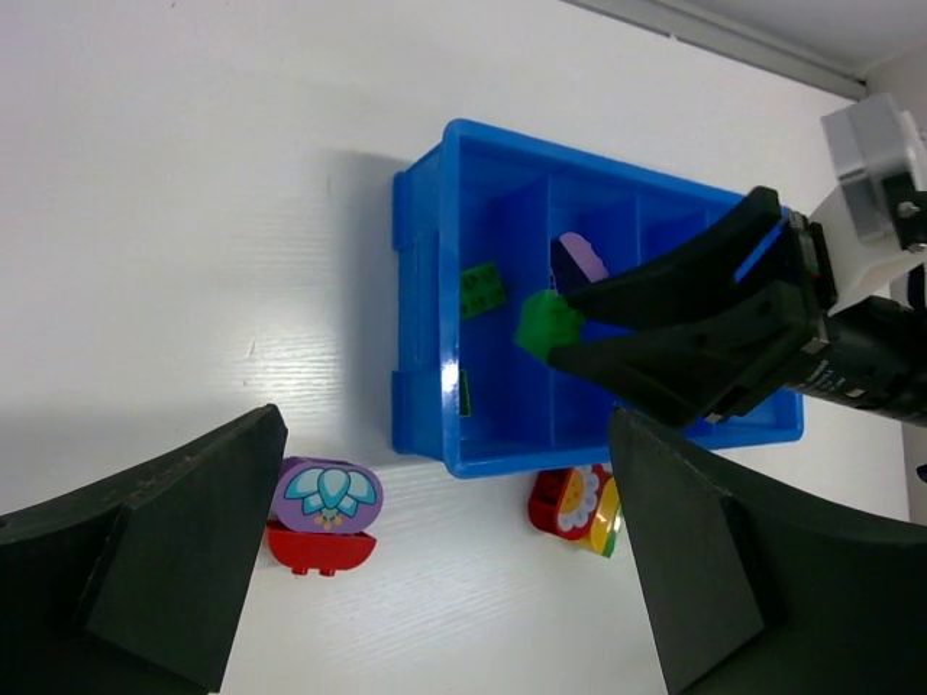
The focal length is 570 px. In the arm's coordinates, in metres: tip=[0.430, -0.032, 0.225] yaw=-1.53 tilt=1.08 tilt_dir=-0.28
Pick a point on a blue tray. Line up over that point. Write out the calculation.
Blue tray: at (487, 199)
Going straight down, the gripper lands at: (272, 419)
Error right in the image ~ 0.144 m
Error up in the image ~ 0.158 m
Image right, in the arm's axes = (cos(yaw), sin(yaw)) = (cos(-1.53), sin(-1.53)) = (0.041, -0.999)
Image up, in the arm's axes = (-sin(yaw), cos(yaw)) = (0.999, 0.041)
Move = error right * image right + error up * image up = 0.144 * (0.041, -0.999) + 0.158 * (0.999, 0.041) = (0.164, -0.137) m
Target = tip + move = (0.430, -0.032) + (0.164, -0.137) = (0.594, -0.169) m
Distance to move = sqrt(0.164**2 + (-0.137)**2) = 0.214 m
Lined up already (within 0.02 m)? 0.214 >= 0.02, so no
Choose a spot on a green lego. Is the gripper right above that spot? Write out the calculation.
Green lego: at (552, 325)
Going straight down, the gripper lands at: (272, 419)
Error right in the image ~ 0.125 m
Error up in the image ~ 0.051 m
Image right, in the arm's axes = (cos(yaw), sin(yaw)) = (cos(-1.53), sin(-1.53)) = (0.041, -0.999)
Image up, in the arm's axes = (-sin(yaw), cos(yaw)) = (0.999, 0.041)
Move = error right * image right + error up * image up = 0.125 * (0.041, -0.999) + 0.051 * (0.999, 0.041) = (0.056, -0.123) m
Target = tip + move = (0.430, -0.032) + (0.056, -0.123) = (0.486, -0.155) m
Distance to move = sqrt(0.056**2 + (-0.123)**2) = 0.135 m
Lined up (within 0.02 m)? 0.135 >= 0.02, so no
